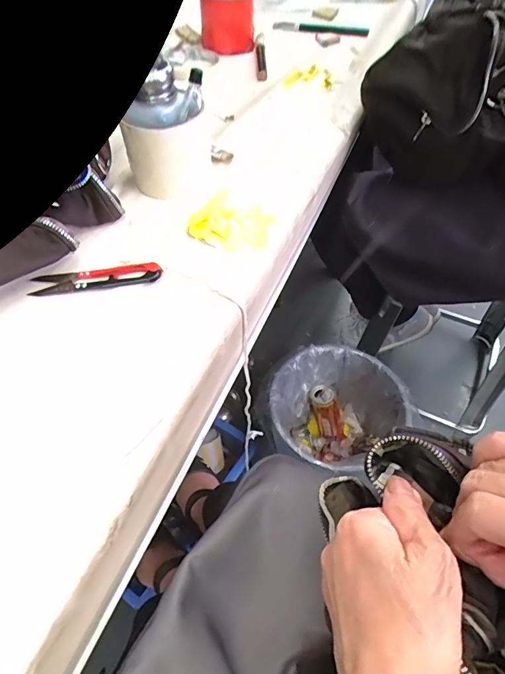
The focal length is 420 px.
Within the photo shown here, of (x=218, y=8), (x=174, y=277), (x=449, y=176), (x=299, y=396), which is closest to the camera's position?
(x=174, y=277)

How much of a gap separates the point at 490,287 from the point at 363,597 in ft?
1.865

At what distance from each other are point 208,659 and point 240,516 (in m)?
0.101

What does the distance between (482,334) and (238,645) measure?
38.77 inches

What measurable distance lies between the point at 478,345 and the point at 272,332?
1.766ft

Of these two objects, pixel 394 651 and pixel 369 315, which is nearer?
pixel 394 651

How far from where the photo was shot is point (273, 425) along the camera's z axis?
2.460ft

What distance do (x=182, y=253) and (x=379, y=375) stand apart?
0.560 metres

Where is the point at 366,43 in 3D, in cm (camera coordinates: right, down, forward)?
(15.9, -40.9, 58.7)

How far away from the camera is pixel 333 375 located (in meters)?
0.845

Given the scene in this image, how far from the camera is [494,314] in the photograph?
40.02 inches

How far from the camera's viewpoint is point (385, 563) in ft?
0.608

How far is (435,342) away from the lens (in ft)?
3.777

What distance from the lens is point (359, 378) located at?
85.3 cm

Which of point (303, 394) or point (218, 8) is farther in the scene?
point (303, 394)

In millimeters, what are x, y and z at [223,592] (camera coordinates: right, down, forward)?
(-24, 208, 342)

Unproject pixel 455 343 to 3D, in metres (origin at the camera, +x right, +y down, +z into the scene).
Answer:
(0.545, 0.019, 1.131)

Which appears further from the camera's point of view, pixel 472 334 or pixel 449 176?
pixel 472 334

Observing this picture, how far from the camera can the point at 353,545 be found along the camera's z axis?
0.656ft

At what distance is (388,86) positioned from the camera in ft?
1.422

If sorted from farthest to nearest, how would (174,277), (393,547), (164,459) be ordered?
(174,277) > (164,459) > (393,547)

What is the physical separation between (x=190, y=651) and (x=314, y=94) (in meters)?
0.586

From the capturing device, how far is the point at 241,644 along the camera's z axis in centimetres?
33.3
